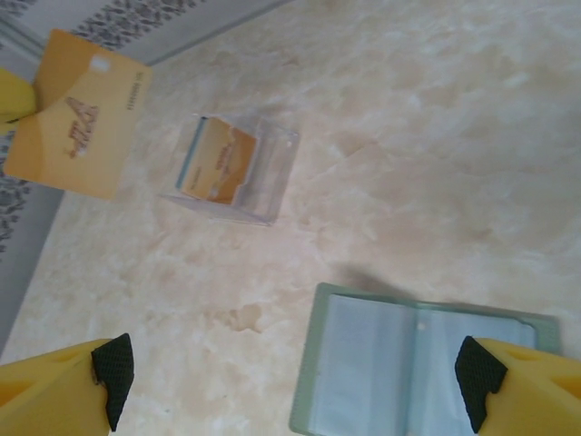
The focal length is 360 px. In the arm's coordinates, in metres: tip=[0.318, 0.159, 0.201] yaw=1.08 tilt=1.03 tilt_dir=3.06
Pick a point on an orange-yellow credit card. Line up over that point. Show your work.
Orange-yellow credit card: pixel (77, 113)
Spot straight below the gripper: (445, 378)
Offset right in the image ≈ -0.131 m
Offset up in the image ≈ 0.134 m
Image right, in the arm's axes = (cos(yaw), sin(yaw)) = (cos(1.08), sin(1.08)) = (0.471, 0.882)
Image up, in the arm's axes = (-sin(yaw), cos(yaw)) = (-0.882, 0.471)
Move = offset right · image right + offset up · image up = -0.131 · (0.471, 0.882) + 0.134 · (-0.882, 0.471) = (-0.180, -0.052) m
New position = tip + move = (0.318, 0.159) + (-0.180, -0.052) = (0.138, 0.107) m
Distance to move = √((-0.180)² + (-0.052)²) = 0.187 m
Already lined up (within 0.02 m)? 0.187 ≥ 0.02, so no
